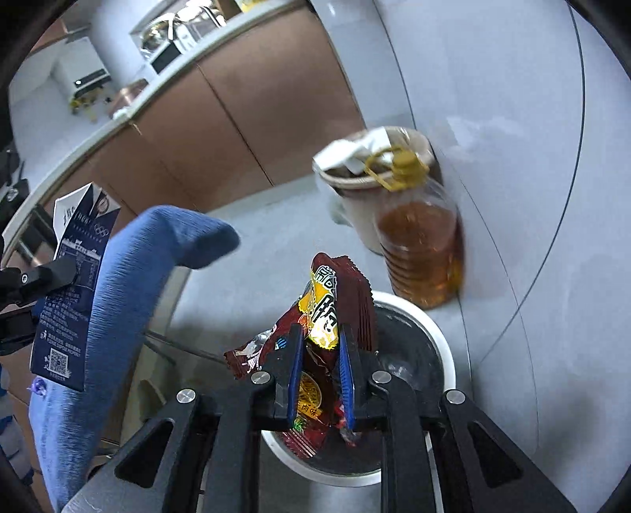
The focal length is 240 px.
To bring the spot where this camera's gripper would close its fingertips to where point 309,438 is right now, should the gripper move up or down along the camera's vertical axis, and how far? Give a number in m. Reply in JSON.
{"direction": "down", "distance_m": 0.054}

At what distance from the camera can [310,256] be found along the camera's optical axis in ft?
2.60

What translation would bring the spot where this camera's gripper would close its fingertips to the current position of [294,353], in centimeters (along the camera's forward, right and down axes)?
(-4.1, -1.1, -0.4)

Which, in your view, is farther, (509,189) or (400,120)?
(400,120)

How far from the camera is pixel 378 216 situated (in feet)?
1.47

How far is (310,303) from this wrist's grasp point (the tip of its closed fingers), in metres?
0.02

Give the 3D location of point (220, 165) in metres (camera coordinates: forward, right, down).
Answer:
(0.919, -0.427, -0.446)

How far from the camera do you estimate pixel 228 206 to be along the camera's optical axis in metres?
1.10

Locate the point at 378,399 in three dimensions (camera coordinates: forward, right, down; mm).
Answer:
(67, 18, 41)

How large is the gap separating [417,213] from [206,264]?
398 millimetres

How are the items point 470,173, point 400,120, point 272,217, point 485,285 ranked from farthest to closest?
point 272,217
point 400,120
point 485,285
point 470,173

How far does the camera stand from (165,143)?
2.672 ft

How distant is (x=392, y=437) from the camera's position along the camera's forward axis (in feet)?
0.16

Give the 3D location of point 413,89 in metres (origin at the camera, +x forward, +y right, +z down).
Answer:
(0.413, 0.213, -0.407)

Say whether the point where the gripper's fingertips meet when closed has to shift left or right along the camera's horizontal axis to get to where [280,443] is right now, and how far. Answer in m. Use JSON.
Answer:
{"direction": "left", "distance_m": 0.047}

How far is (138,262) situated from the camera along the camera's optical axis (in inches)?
10.07

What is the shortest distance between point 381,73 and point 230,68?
51.7cm

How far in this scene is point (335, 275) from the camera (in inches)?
5.31

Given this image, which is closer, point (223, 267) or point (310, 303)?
point (310, 303)

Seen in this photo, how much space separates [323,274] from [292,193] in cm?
95.5

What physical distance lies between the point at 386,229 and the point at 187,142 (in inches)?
35.92

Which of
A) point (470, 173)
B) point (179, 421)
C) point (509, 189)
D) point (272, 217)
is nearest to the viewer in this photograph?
point (179, 421)

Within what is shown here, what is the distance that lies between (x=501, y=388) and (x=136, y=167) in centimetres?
131.0

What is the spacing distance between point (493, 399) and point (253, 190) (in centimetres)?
109.7

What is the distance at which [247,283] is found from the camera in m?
0.83

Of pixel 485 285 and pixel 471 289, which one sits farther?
pixel 471 289

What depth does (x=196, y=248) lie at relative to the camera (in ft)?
1.11
